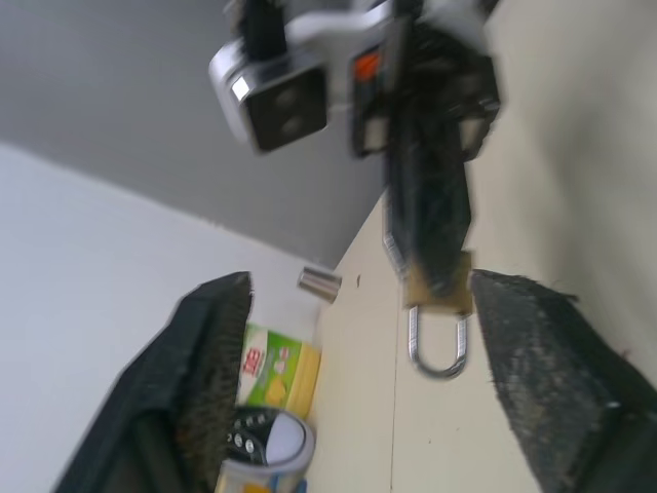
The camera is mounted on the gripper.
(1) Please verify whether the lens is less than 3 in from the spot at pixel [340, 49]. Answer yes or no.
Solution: no
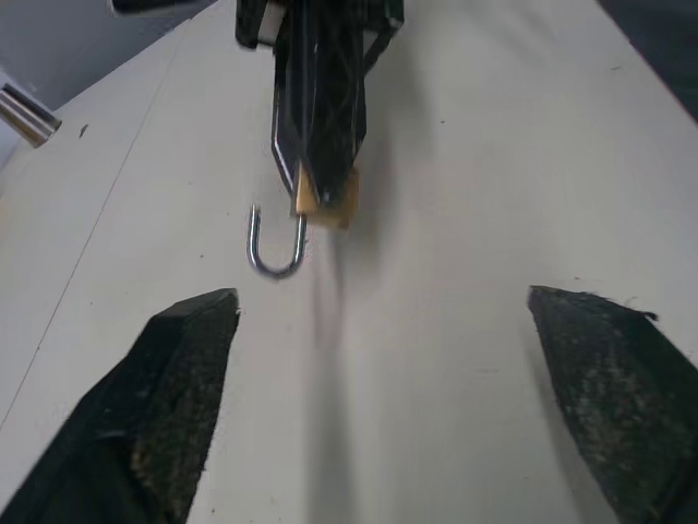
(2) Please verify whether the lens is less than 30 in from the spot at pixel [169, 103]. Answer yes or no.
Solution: yes
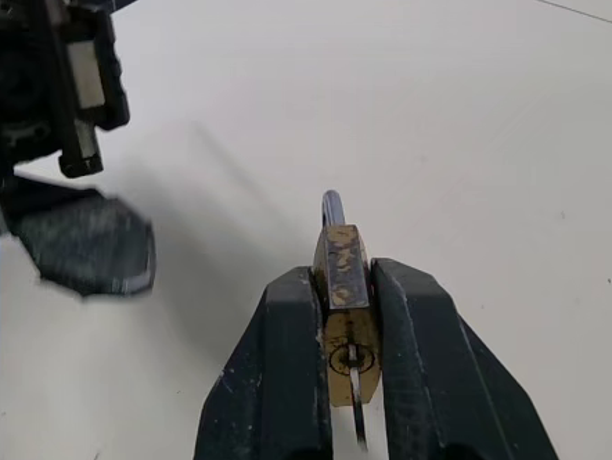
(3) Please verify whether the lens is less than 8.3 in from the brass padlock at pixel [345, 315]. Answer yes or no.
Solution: yes
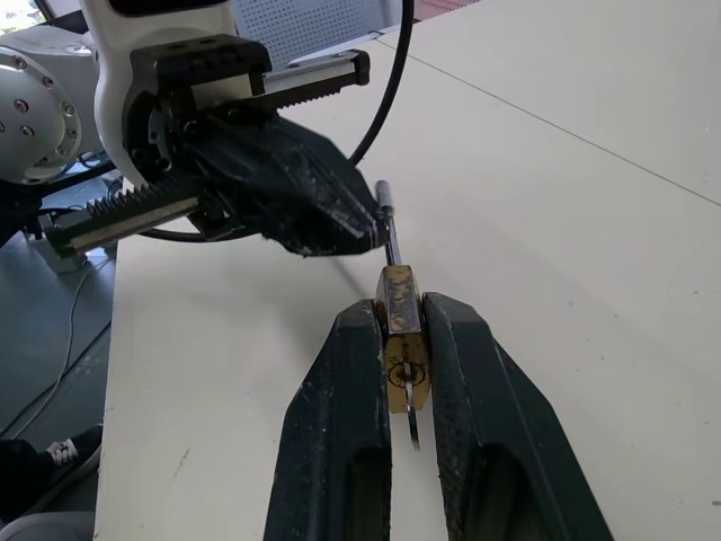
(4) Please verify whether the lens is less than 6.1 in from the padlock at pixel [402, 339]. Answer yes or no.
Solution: yes
